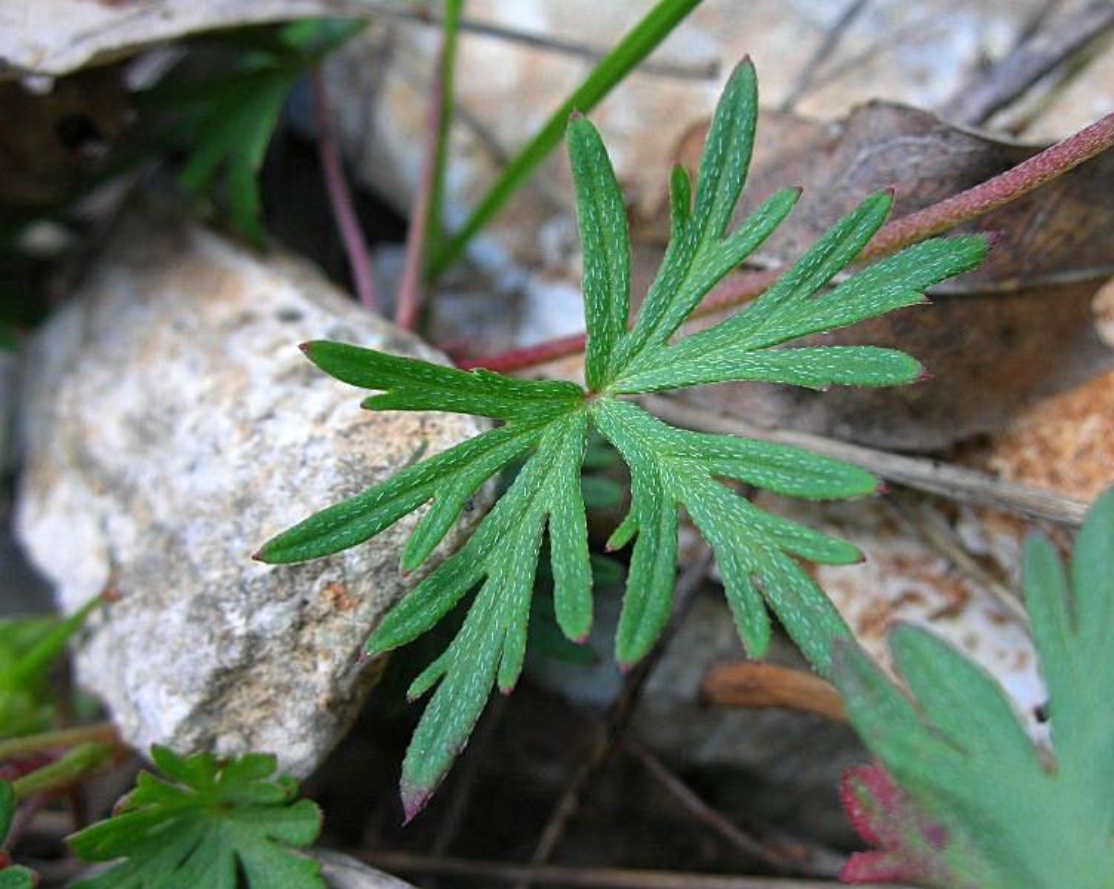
1. From where the camera is, is the reddish stem at pixel <421, 211> the more distant one compared to the slender green stem at pixel <64, 769>? Answer yes or no.
Yes.
2. From where the camera is, is the thin twig at pixel <892, 467> the more distant one compared to the spot at pixel <972, 732>? Answer yes or no.
Yes.
3. From where the camera is, is the spot at pixel <1045, 111> the more distant one compared to the small stone at pixel <209, 488>? Answer yes or no.
Yes.
4. Need depth of the spot at pixel <494, 245> from the camera. In m, please. Leave out the unit.
0.175
5. Estimate the camera's range to the spot at pixel <390, 206>. In m, please. Leave out the unit.
0.185
6. How far do you reckon the slender green stem at pixel <64, 769> is from the thin twig at pixel <892, 467>? In m, please. Leave out the unit.
0.074
7. Tell me how far it is between the spot at pixel <494, 245> and the small stone at pixel <209, 488>. In m, please. Leave out the unit.
0.051
